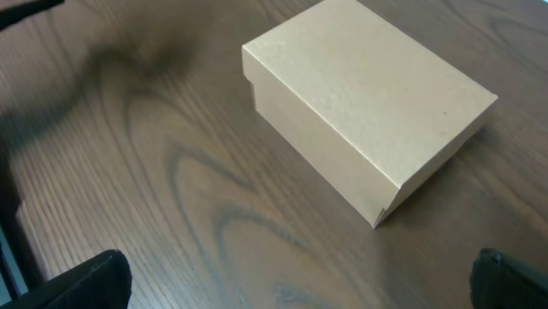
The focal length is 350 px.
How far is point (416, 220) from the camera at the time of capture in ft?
1.13

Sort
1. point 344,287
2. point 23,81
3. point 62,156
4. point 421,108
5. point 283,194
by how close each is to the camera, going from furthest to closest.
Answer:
point 23,81
point 62,156
point 283,194
point 344,287
point 421,108

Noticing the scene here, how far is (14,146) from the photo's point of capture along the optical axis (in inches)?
16.48

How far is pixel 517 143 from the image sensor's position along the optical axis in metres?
0.38

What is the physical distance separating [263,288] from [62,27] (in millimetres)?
467

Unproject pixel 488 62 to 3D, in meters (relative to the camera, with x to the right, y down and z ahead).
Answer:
(0.284, -0.121, 0.443)

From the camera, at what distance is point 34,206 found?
1.243 ft

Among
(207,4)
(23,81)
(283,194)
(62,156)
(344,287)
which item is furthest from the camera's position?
(207,4)

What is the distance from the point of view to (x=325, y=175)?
0.36 meters

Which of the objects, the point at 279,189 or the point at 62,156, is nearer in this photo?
the point at 279,189

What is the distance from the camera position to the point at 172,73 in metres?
0.46

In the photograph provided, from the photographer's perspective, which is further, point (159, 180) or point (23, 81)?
point (23, 81)

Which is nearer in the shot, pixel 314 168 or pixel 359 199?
pixel 359 199

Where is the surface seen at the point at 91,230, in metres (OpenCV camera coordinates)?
(-0.180, 0.075, 0.361)

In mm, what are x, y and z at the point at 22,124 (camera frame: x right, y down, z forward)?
(-297, -36, 435)

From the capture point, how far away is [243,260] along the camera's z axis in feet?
1.10

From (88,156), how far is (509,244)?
449 millimetres

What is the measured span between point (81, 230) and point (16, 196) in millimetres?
87

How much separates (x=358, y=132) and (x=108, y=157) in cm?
28.1

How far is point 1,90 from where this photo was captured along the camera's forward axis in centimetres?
46.5

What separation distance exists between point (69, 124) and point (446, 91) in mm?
414

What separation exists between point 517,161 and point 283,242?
0.27m

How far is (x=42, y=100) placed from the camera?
17.80 inches
